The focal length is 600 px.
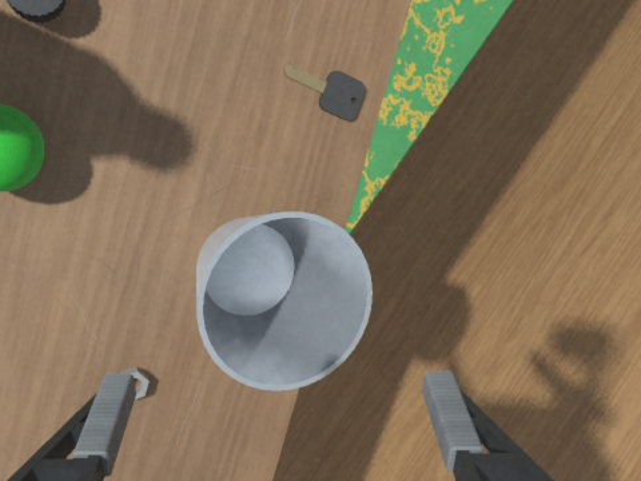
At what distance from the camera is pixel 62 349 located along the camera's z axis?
335 millimetres

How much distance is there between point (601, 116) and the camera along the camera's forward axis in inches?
30.66

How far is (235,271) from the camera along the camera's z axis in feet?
1.18

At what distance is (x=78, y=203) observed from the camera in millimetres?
325

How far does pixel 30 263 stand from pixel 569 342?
0.51 metres

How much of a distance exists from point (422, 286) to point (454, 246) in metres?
0.07

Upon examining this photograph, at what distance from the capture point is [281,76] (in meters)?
0.35

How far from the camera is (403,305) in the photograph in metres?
0.87

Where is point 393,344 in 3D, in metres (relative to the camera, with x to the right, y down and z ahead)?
(0.100, 0.143, 0.836)

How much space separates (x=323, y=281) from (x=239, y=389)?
0.10m

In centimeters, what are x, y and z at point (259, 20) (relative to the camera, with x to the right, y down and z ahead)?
(-3.5, -12.6, 34.4)

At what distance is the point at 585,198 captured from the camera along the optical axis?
71.6cm

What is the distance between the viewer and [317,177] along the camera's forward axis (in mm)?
374

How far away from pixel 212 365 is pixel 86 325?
0.08 meters
